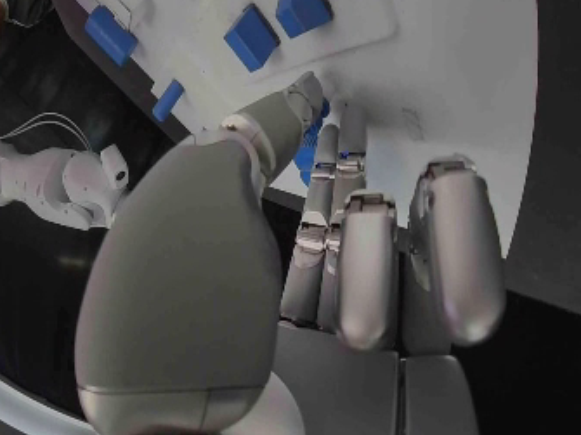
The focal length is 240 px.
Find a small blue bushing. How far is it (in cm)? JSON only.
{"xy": [250, 37], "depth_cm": 10.4}
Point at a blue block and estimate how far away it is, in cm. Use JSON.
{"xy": [302, 6], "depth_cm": 7.5}
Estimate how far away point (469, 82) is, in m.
0.07
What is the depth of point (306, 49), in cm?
10.6
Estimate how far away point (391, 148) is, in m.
0.13
